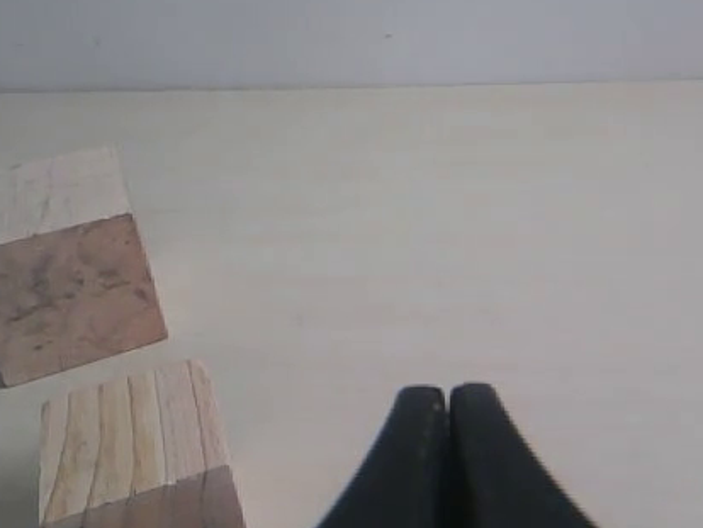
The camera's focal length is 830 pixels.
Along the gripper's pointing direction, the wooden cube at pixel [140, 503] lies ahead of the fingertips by 12.5 cm.
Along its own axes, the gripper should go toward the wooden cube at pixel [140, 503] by 9.6 cm left and 11.0 cm down.
